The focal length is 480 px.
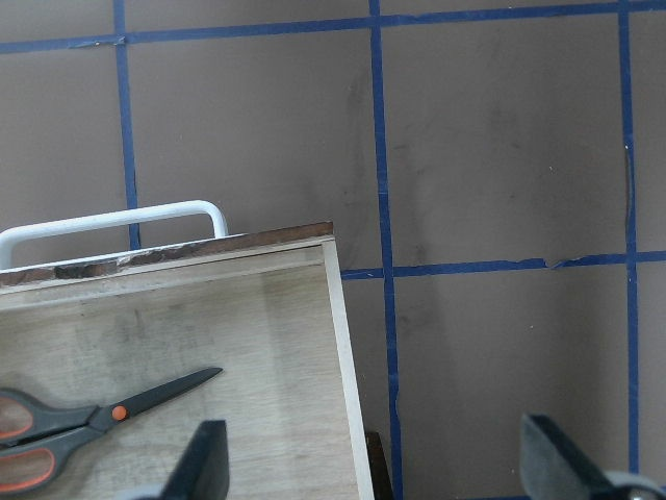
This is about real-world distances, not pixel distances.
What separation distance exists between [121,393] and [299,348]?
0.444 ft

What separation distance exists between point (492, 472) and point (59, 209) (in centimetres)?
49.6

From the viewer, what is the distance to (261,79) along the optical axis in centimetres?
45.5

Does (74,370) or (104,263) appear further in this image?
(74,370)

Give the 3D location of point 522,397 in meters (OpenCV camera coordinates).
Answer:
(0.181, 0.148, 0.474)

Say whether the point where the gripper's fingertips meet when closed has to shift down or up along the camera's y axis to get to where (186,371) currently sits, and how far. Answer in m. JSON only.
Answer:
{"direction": "down", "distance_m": 0.031}

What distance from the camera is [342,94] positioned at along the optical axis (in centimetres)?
45.6

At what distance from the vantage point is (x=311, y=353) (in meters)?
0.352

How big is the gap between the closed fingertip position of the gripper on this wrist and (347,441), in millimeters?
204

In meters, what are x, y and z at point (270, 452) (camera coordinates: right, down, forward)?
(-0.050, 0.148, 0.347)

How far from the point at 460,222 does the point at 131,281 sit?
11.66 inches

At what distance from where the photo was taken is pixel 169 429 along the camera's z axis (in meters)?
0.350

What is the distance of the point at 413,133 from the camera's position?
0.459 meters

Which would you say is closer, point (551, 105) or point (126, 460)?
point (126, 460)

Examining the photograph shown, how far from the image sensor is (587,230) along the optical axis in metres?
0.465

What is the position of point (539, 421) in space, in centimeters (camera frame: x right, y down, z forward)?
(5.9, 5.1, 14.0)

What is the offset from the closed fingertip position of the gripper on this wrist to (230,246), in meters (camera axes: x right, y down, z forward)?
(-0.079, -0.060, 0.142)

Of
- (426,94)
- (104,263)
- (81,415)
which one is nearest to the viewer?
(104,263)

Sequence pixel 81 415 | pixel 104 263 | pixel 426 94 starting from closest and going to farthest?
pixel 104 263, pixel 81 415, pixel 426 94

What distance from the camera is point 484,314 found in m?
0.469

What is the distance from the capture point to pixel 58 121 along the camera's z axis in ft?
1.497

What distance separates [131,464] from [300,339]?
152mm

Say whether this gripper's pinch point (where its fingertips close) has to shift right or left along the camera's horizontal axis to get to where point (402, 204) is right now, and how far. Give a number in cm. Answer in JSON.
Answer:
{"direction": "right", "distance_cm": 5.0}

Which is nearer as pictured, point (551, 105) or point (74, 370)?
point (74, 370)

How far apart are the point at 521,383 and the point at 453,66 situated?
1.033ft

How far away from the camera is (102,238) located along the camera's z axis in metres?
0.464

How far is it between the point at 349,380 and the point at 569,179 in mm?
298
